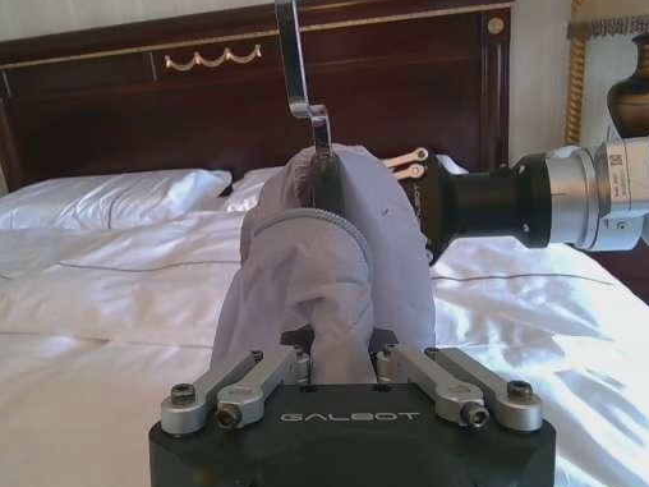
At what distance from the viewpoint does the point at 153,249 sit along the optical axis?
104.9 cm

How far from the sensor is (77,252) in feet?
3.62

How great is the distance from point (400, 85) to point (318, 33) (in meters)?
0.31

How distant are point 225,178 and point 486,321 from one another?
4.139 feet

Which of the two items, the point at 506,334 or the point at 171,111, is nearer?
the point at 506,334

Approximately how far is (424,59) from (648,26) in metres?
0.59

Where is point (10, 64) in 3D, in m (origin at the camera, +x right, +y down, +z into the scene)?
(-1.161, -0.662, 1.789)

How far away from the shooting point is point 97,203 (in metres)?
1.56

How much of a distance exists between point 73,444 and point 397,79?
138.1cm

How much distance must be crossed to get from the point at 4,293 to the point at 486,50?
4.702 feet

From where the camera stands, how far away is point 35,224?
1.56m

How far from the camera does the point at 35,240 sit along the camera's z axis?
1.27 meters

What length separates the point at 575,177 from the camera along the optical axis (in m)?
0.34

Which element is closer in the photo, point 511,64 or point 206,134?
point 511,64

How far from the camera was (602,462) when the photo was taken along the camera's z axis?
52.6 centimetres

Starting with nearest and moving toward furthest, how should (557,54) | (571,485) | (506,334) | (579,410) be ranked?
1. (571,485)
2. (579,410)
3. (506,334)
4. (557,54)

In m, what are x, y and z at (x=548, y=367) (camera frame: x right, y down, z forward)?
(0.286, 0.158, 0.655)

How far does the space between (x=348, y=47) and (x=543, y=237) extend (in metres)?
1.40

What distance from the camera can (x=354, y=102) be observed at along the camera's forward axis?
166.3 centimetres

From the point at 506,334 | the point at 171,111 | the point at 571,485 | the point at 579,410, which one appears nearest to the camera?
the point at 571,485

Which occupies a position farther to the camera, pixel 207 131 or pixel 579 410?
pixel 207 131

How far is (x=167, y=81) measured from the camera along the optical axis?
1738 millimetres

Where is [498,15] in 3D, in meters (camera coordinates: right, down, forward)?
(0.522, -0.682, 1.493)
